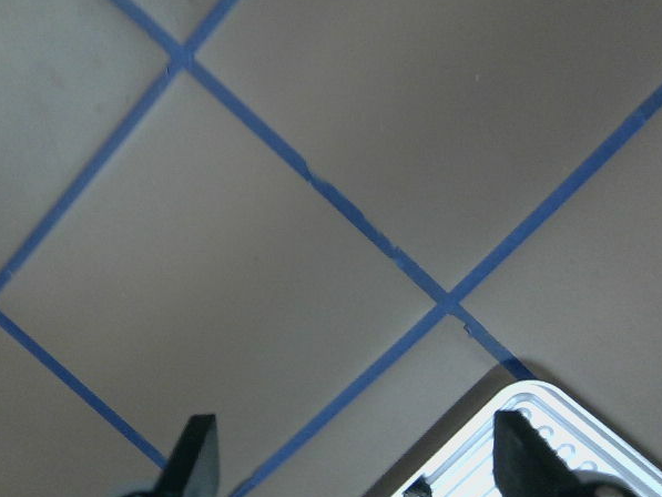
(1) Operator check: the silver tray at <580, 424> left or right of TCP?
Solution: Right, no doubt.
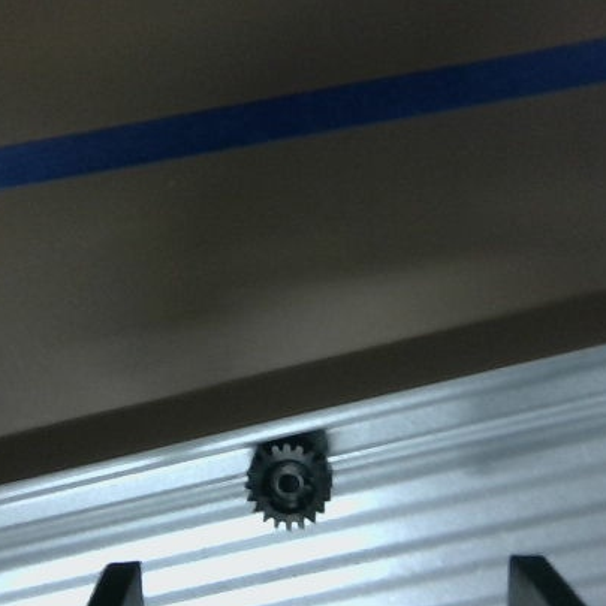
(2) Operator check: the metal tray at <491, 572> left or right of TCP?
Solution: Right, no doubt.
